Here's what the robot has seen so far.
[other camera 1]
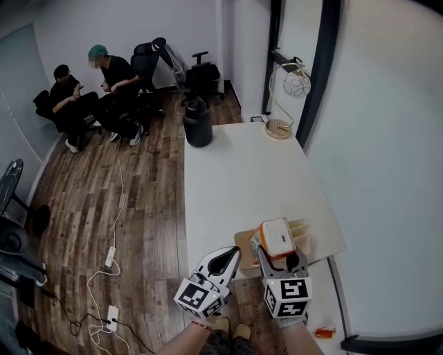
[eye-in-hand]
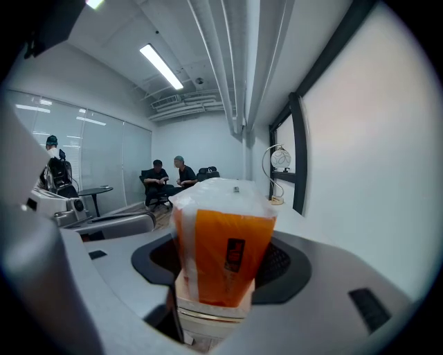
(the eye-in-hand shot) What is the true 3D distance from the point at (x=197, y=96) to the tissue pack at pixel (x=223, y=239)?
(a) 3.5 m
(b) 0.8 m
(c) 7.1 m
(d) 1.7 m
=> (a) 3.5 m
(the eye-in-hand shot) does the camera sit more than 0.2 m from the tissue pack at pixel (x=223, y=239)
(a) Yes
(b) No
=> (b) No
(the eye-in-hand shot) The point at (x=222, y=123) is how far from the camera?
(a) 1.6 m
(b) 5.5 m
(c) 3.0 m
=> (c) 3.0 m
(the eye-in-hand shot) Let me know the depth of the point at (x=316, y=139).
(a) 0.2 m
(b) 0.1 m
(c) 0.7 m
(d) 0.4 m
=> (c) 0.7 m
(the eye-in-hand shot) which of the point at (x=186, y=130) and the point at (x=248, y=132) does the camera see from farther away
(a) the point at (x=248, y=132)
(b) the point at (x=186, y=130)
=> (b) the point at (x=186, y=130)
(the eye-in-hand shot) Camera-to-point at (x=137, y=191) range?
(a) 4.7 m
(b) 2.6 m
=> (b) 2.6 m
